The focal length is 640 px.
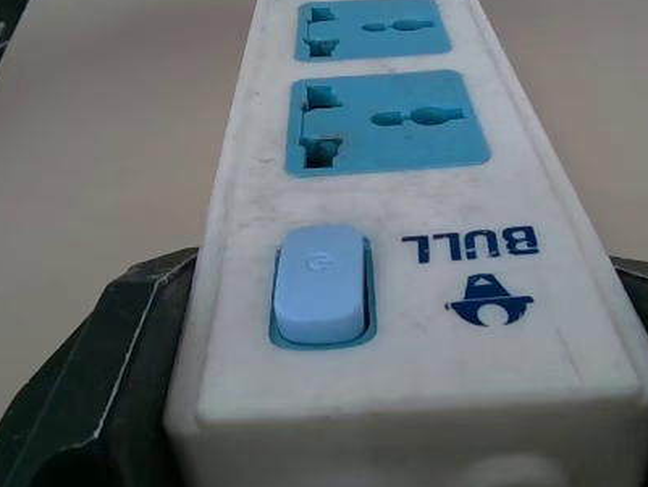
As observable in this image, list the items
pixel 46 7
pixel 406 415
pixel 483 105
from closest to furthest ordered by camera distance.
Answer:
pixel 406 415 → pixel 483 105 → pixel 46 7

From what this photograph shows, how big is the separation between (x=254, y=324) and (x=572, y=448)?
38mm

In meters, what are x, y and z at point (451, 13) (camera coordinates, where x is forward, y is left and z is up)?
(0.143, -0.029, 0.053)

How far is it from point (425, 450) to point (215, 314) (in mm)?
29

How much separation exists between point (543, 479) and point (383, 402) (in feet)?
0.068

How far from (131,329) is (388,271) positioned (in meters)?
0.031

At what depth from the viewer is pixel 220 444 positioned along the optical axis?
6.8 cm

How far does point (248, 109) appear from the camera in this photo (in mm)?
117

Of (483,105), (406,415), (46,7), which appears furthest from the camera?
(46,7)

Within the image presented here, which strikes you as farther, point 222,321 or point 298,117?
point 298,117

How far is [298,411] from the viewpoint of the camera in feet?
0.222

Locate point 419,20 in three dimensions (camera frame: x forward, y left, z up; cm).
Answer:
(14.0, -2.1, 5.0)

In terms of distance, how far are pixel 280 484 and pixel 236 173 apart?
48mm

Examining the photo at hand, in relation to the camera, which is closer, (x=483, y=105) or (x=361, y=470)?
(x=361, y=470)

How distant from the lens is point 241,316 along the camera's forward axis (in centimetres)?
7.7

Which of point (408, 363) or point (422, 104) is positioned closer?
point (408, 363)

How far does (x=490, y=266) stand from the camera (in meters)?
0.079

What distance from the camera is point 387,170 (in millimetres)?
97

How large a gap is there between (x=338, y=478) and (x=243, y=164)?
5.2cm

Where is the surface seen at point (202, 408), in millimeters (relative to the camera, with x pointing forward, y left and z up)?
(68, 13, -17)

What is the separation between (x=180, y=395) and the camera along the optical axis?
7.0 cm

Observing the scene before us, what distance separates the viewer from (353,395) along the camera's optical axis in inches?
2.70

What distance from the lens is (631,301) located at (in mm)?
74
